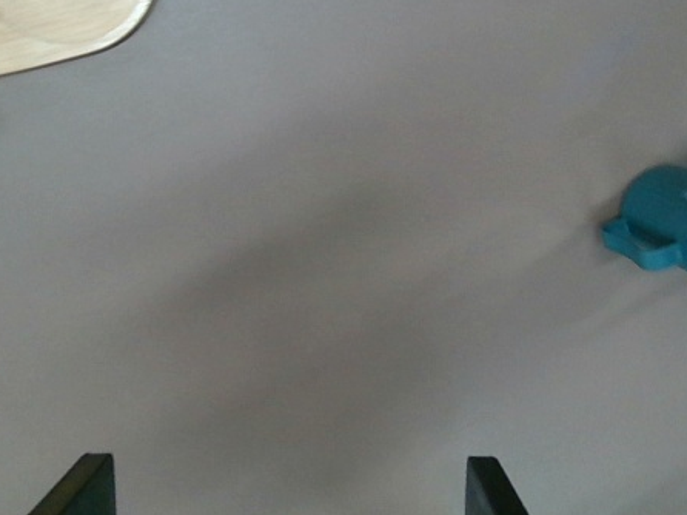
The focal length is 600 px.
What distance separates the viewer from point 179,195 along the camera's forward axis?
0.461m

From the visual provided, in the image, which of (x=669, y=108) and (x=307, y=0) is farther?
(x=669, y=108)

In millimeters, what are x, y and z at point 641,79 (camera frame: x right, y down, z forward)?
(246, -147, 491)

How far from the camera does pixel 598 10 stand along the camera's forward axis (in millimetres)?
466

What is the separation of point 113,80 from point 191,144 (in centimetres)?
7.1

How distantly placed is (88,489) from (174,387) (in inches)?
15.57

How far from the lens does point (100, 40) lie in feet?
1.343

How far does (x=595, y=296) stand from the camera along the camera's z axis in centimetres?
55.4

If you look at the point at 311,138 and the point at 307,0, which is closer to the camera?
the point at 307,0

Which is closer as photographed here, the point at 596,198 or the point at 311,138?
the point at 311,138

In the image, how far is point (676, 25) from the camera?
1.575 ft

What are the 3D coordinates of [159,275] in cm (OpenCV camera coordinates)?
(-14.9, 1.4, 48.0)

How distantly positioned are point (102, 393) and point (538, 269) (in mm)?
394

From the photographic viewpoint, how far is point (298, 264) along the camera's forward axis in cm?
49.6

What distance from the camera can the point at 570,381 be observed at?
0.580 meters

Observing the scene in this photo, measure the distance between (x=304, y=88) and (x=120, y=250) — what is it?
0.192 metres

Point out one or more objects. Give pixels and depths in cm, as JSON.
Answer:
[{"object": "cup", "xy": [673, 216], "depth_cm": 46.5}]

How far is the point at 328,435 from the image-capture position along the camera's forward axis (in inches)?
21.90
